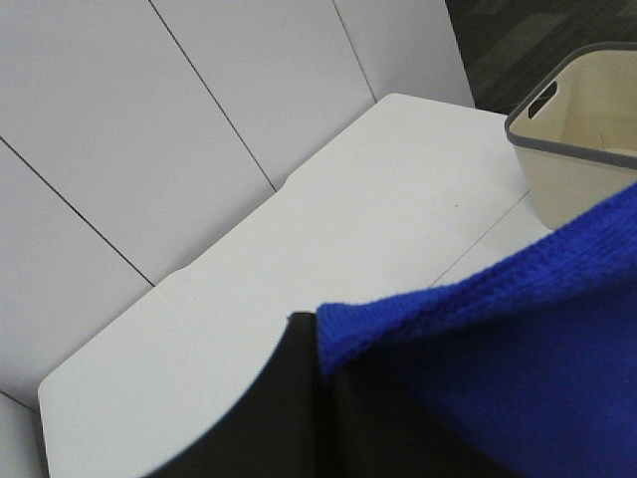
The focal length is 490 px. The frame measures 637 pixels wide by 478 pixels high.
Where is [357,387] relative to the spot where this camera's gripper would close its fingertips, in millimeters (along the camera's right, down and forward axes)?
(7, -3, -38)

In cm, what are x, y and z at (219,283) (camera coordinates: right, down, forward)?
(-22.4, 15.2, 113.4)

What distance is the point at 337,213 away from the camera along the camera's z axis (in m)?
1.130

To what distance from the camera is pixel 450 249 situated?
906 mm

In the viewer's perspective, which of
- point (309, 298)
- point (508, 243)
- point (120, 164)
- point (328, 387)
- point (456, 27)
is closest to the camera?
point (328, 387)

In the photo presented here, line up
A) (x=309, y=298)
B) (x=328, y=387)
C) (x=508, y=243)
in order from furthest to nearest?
(x=309, y=298)
(x=508, y=243)
(x=328, y=387)

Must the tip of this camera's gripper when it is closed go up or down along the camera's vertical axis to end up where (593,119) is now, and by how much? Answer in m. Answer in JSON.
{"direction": "up", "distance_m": 0.200}

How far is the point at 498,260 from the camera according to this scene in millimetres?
843

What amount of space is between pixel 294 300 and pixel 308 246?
0.485 feet

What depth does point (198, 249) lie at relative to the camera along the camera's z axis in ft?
4.188

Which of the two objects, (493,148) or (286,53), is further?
(286,53)

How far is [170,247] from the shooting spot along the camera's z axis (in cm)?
123.3

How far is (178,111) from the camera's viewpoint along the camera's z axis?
114.1 cm

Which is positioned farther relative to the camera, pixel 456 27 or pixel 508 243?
pixel 456 27

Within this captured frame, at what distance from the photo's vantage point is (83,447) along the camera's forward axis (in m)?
0.956

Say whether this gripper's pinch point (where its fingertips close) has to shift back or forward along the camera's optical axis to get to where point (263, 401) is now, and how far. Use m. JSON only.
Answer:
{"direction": "back", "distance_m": 0.043}

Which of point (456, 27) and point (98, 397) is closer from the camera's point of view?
point (98, 397)

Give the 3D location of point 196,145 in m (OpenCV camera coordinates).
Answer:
(-0.290, -0.173, 1.191)

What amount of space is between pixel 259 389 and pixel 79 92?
3.578 ft

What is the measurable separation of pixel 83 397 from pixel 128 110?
62.6 cm

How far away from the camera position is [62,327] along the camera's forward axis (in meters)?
1.153

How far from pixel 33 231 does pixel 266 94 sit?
0.615 metres

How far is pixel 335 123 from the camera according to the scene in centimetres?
138.6

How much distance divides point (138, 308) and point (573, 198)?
97.5cm

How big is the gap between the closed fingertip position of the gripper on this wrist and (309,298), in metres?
0.864

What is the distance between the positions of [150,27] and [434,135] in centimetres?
68.1

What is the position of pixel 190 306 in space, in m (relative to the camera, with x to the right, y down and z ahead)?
(-0.287, 0.203, 1.121)
